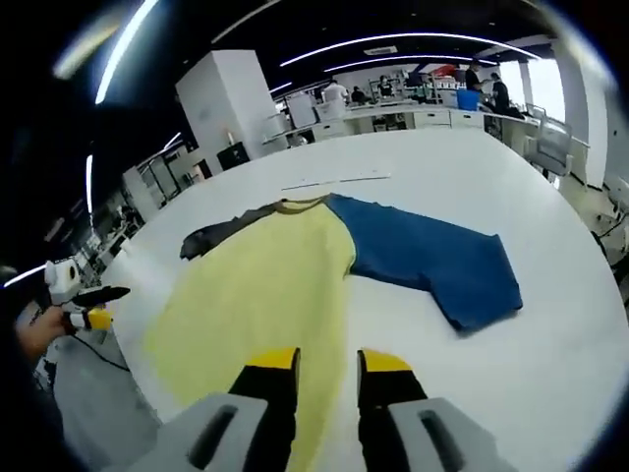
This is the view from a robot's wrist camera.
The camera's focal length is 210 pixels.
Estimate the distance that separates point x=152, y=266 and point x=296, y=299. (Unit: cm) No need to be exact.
Around 55 cm

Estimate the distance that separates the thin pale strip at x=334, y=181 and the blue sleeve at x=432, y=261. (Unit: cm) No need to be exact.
Around 34 cm

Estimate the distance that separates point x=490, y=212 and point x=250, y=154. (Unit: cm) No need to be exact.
Around 277 cm

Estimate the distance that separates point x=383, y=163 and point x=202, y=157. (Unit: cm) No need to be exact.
Around 323 cm

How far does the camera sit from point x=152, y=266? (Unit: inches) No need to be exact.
Around 19 in

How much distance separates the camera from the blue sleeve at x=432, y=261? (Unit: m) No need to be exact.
Around 0.22 m

